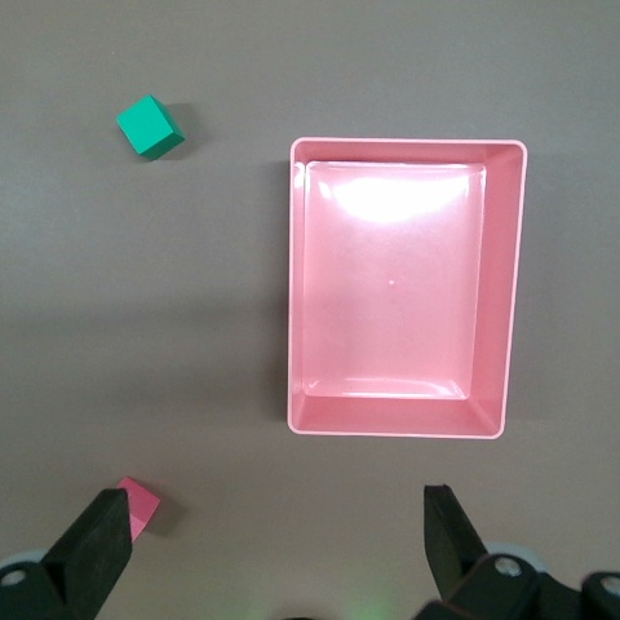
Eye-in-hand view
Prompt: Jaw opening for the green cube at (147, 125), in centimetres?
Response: roughly 5.3 centimetres

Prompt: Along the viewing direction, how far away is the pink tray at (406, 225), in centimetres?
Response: roughly 61.9 centimetres

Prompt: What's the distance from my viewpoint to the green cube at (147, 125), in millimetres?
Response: roughly 563 millimetres

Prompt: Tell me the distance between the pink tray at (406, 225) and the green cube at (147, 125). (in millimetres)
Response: roughly 325 millimetres

